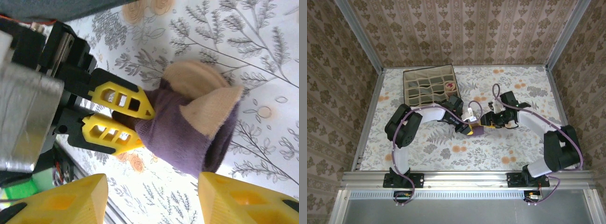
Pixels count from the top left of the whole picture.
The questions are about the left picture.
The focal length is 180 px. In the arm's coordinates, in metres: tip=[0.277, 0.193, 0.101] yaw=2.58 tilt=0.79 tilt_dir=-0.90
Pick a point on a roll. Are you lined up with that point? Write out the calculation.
Roll: at (187, 135)
Going straight down, the gripper lands at: (192, 156)
Gap right in the picture ≈ -0.006 m
Gap up in the picture ≈ 0.013 m
Picture right, in the arm's axes = (cos(yaw), sin(yaw)) = (cos(2.58), sin(2.58)) = (-0.846, 0.533)
Picture up, in the arm's axes = (-sin(yaw), cos(yaw)) = (-0.533, -0.846)
Move = gap right * picture right + gap up * picture up = -0.006 * (-0.846, 0.533) + 0.013 * (-0.533, -0.846) = (-0.002, -0.014) m
New position = tip + move = (0.277, 0.193) + (-0.002, -0.014) = (0.275, 0.179) m
Length of the move = sqrt((-0.002)^2 + (-0.014)^2) = 0.014 m
Lined up (within 0.02 m)? 0.014 < 0.02, so yes
